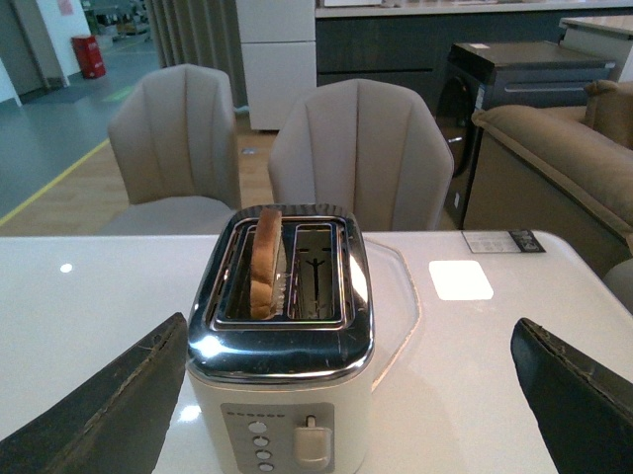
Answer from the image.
Q: Which of pixel (481, 128) and pixel (256, 300) is at the front, depth-wise? Answer in a sentence.
A: Pixel (256, 300) is in front.
Q: Tell me the depth offset from the toaster at (288, 346) to pixel (435, 222). Give it in cm. No need to be exact. Tell me briefly.
A: 82 cm.
Q: 70 cm: is pixel (403, 398) farther than that from the camera?
A: no
Q: Find the distance between pixel (405, 149) and the camera. Give it in cm. No need to be exact. Tell me briefly.
A: Somewhere near 108 cm.
Q: Depth of pixel (589, 281) from the viewer? Give it in cm. No need to be exact. Answer in a sentence.
A: It's about 65 cm away.
Q: Estimate depth: pixel (477, 290). Give it in cm. No need to be exact. Answer in a sentence.
A: It's roughly 63 cm from the lens.
